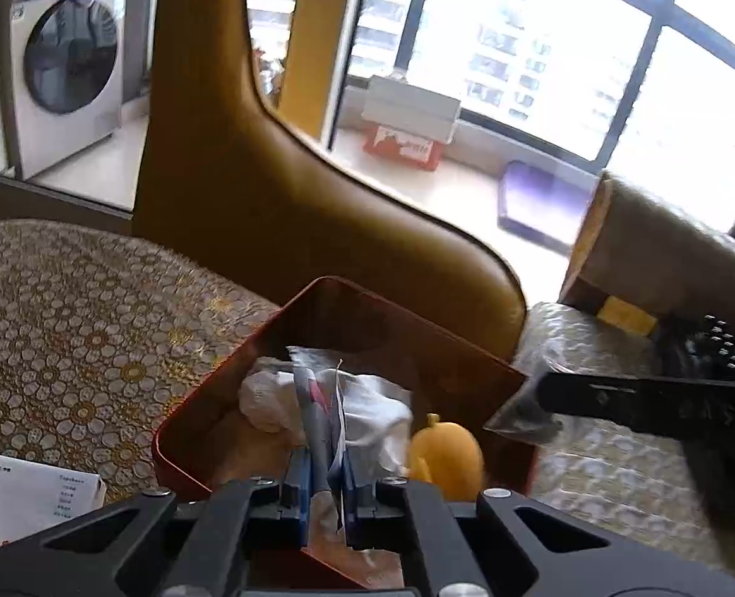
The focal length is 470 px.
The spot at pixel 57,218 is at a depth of 1094 mm.
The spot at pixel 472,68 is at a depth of 2093 mm.
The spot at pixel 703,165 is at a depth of 1951 mm.
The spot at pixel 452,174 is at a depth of 2161 mm.
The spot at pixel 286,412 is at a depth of 254 mm.
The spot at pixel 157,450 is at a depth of 202 mm.
